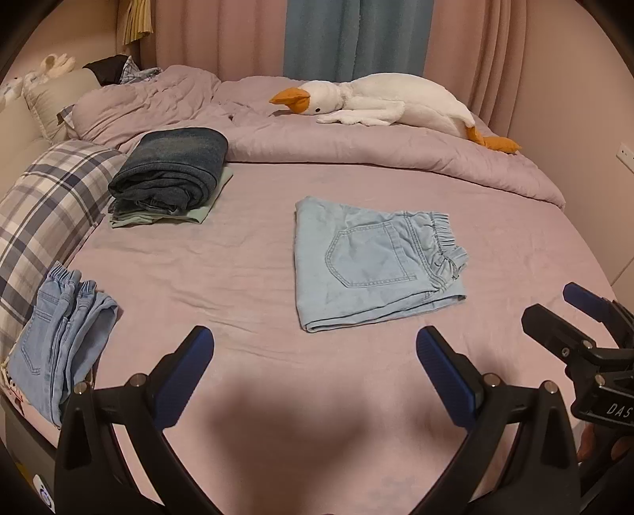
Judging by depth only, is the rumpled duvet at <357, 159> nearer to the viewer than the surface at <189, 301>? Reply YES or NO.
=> NO
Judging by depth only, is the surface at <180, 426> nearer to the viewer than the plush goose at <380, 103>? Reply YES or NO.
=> YES
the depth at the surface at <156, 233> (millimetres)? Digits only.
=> 359
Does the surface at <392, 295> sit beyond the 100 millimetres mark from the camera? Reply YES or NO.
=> YES
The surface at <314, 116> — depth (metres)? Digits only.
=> 0.635
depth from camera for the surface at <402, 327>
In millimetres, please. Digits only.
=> 271
